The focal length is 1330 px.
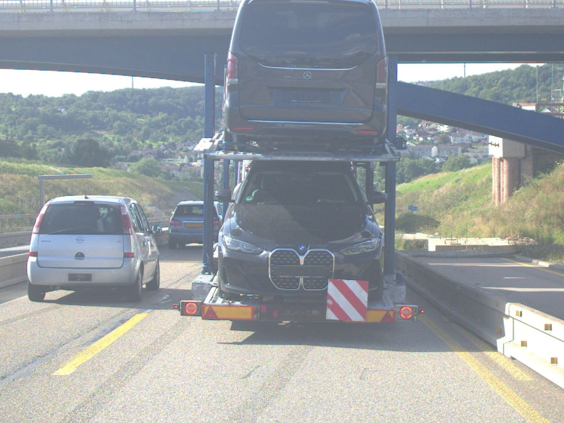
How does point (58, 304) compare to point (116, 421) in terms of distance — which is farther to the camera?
point (58, 304)

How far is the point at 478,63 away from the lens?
160 feet

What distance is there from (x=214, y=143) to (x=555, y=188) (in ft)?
161

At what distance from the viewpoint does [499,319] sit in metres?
14.7

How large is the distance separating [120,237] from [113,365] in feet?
21.8

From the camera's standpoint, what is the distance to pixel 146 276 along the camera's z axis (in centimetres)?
1933

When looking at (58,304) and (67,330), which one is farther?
(58,304)

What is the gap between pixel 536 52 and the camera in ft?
143

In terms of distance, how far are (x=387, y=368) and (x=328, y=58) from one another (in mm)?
3672

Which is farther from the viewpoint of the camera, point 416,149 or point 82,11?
point 82,11

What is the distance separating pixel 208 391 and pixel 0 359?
9.00ft

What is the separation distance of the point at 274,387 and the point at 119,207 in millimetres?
8764

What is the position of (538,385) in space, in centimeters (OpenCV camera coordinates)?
(217, 146, 1126)

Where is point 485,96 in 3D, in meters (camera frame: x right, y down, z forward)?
(6.37, -3.59, 41.74)

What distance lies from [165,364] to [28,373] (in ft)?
5.02

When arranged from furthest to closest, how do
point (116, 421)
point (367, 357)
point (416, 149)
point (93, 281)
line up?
point (93, 281), point (416, 149), point (367, 357), point (116, 421)

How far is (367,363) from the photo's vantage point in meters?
12.7

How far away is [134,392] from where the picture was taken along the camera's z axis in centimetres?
1052

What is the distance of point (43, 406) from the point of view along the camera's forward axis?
384 inches

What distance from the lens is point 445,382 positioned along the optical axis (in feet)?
37.3

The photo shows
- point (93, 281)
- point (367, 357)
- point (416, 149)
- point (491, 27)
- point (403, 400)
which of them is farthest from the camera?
point (491, 27)

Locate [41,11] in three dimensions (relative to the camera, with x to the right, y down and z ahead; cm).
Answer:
(-767, -636, 4254)

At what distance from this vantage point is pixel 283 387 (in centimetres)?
1096
